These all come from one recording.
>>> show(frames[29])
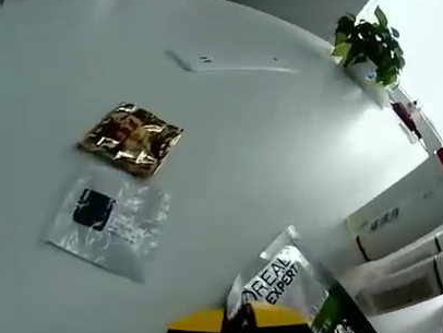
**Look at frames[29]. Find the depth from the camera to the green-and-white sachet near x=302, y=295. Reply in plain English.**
The distance between the camera and the green-and-white sachet near x=302, y=295 comes out to 13.6 centimeters.

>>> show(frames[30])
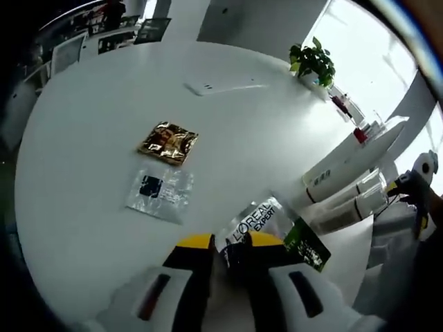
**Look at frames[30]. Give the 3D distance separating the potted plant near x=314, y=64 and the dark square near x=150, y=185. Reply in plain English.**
Between the potted plant near x=314, y=64 and the dark square near x=150, y=185, the distance is 100.6 centimeters.

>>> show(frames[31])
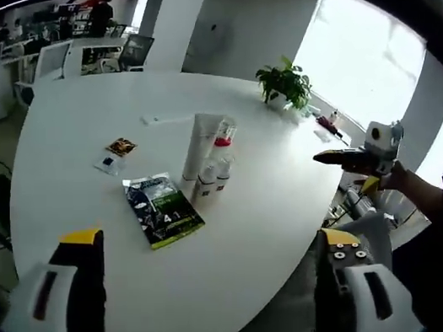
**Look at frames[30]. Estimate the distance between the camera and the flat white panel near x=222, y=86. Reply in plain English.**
The flat white panel near x=222, y=86 lies at roughly 31.0 centimeters from the camera.

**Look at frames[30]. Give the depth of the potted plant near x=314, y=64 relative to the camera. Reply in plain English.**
From the look of it, the potted plant near x=314, y=64 is 59.8 centimeters from the camera.

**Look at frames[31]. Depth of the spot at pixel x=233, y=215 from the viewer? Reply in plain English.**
From the look of it, the spot at pixel x=233, y=215 is 38.7 centimeters from the camera.

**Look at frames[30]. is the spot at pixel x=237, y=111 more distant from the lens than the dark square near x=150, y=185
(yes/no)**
Yes.

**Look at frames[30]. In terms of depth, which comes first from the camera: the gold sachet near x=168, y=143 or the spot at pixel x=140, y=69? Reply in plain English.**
Of the spot at pixel x=140, y=69 and the gold sachet near x=168, y=143, the one nearer the lens is the gold sachet near x=168, y=143.

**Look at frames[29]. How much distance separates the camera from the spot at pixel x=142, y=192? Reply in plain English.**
The camera is separated from the spot at pixel x=142, y=192 by 14.0 centimeters.

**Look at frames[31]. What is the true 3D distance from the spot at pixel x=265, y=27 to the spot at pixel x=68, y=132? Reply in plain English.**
Taking depth into account, the spot at pixel x=265, y=27 and the spot at pixel x=68, y=132 are 299.7 centimeters apart.

